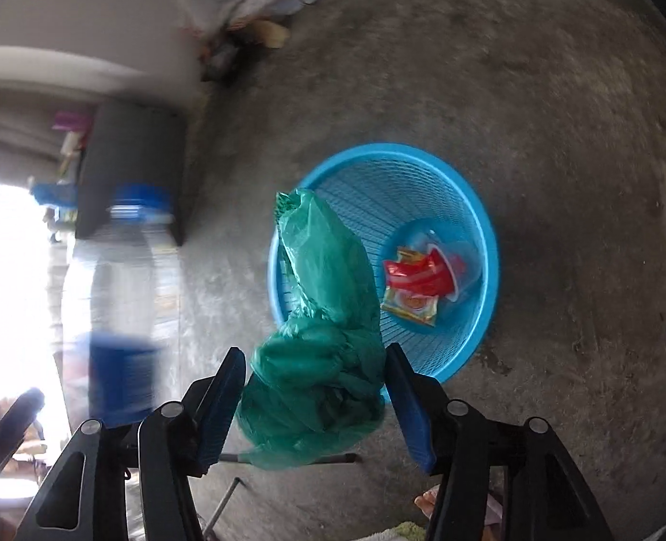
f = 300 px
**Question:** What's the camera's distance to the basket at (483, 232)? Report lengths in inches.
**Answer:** Maybe 8.2 inches.

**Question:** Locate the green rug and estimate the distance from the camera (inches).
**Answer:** There isn't a green rug in this view.

